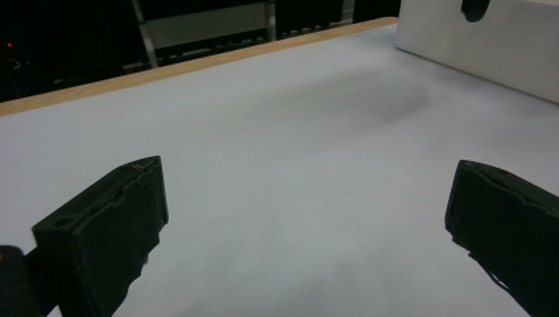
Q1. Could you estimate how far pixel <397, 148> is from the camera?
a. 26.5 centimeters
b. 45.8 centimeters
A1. a. 26.5 centimeters

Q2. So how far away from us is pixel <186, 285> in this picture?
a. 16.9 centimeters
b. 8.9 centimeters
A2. a. 16.9 centimeters

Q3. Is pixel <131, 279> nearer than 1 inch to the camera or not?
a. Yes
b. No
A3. b. No

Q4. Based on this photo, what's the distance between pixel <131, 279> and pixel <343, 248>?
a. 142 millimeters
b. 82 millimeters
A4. a. 142 millimeters

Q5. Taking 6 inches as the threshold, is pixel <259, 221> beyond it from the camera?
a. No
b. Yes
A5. b. Yes

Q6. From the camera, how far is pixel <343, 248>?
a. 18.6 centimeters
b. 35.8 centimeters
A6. a. 18.6 centimeters

